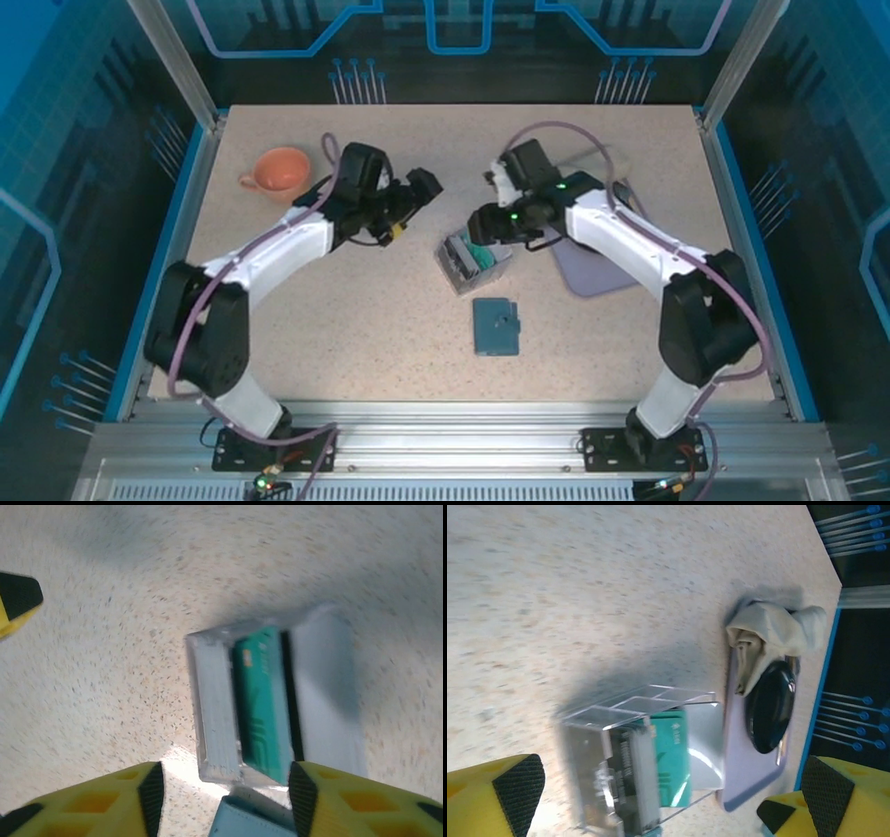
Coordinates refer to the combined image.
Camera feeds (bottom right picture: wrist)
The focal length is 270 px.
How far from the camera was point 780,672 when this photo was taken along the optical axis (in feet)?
1.397

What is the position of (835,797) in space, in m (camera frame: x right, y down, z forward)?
(0.047, 0.036, 0.075)

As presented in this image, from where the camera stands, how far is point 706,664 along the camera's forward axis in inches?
12.82

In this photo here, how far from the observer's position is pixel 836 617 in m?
0.711

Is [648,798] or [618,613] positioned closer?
[648,798]

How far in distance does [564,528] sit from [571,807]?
219 millimetres

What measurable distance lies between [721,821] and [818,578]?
49.5cm

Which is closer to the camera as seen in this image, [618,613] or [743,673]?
[618,613]

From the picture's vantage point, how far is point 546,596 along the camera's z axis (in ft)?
0.618

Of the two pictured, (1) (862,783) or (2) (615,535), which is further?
(2) (615,535)

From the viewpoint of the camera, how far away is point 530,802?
8.6 centimetres

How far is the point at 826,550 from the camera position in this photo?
0.556 m

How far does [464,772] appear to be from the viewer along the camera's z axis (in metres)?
0.075

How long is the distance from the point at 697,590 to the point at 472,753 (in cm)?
24.6

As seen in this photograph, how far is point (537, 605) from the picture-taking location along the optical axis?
0.608 ft

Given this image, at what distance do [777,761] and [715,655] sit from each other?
0.977ft

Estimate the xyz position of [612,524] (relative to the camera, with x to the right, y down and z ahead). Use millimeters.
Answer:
(-45, -117, 215)

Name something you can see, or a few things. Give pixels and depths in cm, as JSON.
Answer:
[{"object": "crumpled cloth", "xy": [768, 632], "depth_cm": 31.9}]
